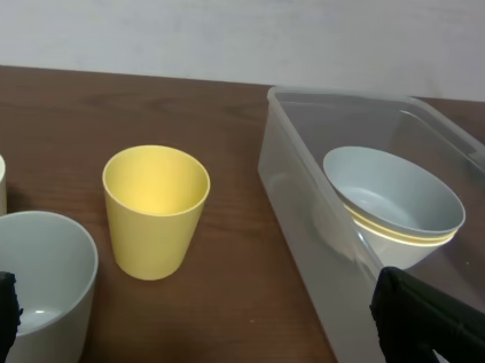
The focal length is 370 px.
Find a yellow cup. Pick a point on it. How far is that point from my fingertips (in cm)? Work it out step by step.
Where the fingertips would meet: pixel (184, 289), depth: about 9.5 cm
Yellow cup: pixel (154, 175), depth: about 30.0 cm
Ahead = object depth - fingertip depth = 30.0 - 9.5 = 20.5 cm
Right of the fingertips: about -2.7 cm
Down from the fingertips: about -1.9 cm
Total distance = sqrt(ahead^2 + right^2 + down^2) = sqrt(20.5^2 + (-2.7)^2 + (-1.9)^2) = 20.8 cm
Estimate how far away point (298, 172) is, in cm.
29.9
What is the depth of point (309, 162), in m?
0.277
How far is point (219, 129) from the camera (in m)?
0.497
